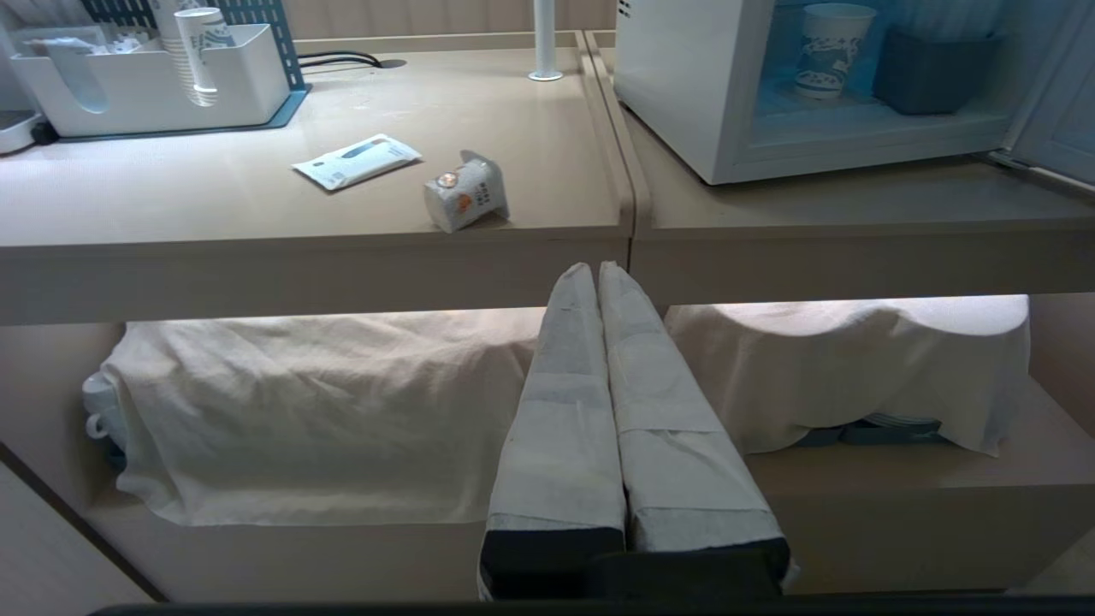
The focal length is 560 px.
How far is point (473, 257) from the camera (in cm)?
55.9
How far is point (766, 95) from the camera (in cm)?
65.6
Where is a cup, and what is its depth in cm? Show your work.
Pixel: (467, 192)
Endpoints: (424, 199), (503, 181)
Span in pixels = √((503 - 424)² + (199 - 181)²) = 81 px
True span ≈ 7.5 cm
Distance from the camera = focal length × true span / span in pixels = 560 × 7.5 / 81 = 51.9 cm
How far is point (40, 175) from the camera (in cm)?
66.5
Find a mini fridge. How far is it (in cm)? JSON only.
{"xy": [677, 103], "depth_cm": 62.0}
